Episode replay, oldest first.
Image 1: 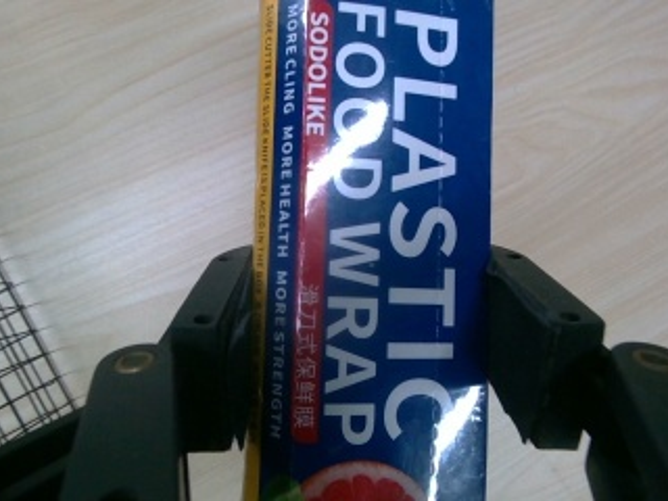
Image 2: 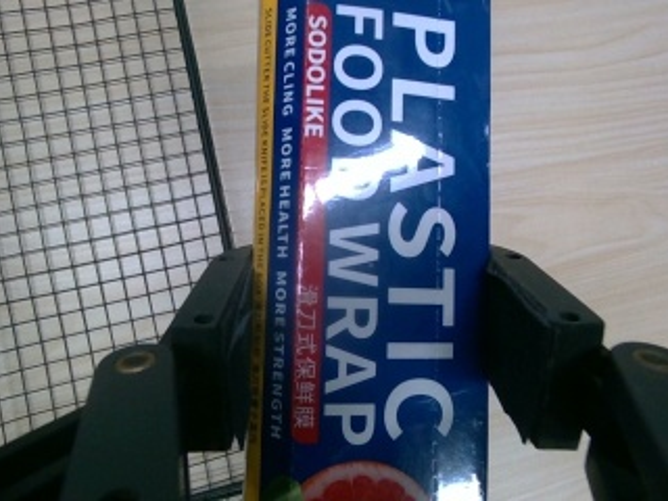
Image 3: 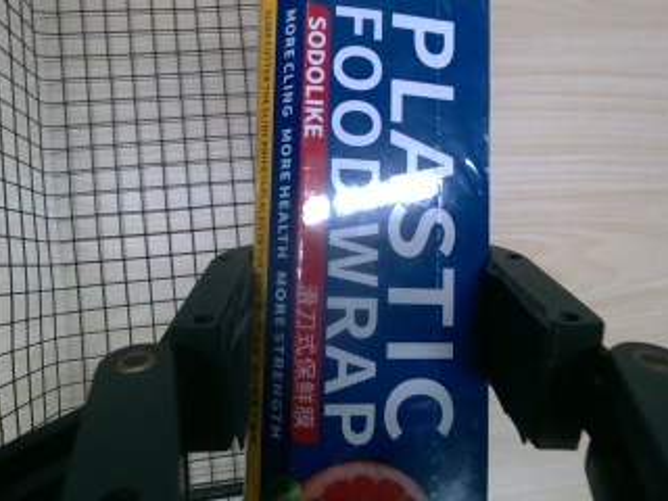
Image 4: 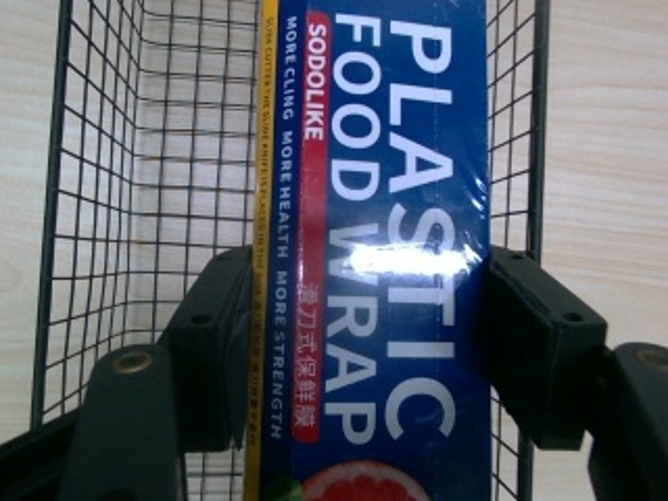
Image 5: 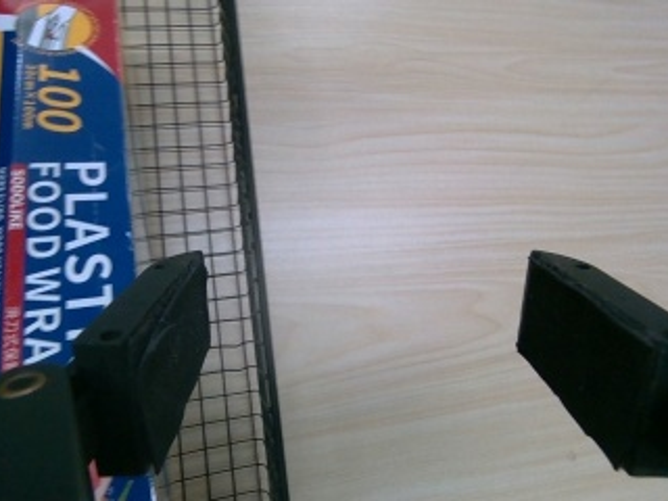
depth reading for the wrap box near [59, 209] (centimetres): 15
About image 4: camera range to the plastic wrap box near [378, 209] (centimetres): 9
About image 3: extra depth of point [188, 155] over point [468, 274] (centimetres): 17
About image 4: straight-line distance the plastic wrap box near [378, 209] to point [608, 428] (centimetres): 5
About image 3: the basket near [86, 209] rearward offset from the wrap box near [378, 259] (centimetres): 16
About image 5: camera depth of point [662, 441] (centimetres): 7
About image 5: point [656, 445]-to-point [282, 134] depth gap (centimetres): 21
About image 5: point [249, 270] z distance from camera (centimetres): 22
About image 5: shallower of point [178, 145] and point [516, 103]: point [178, 145]
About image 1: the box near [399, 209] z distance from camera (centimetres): 9
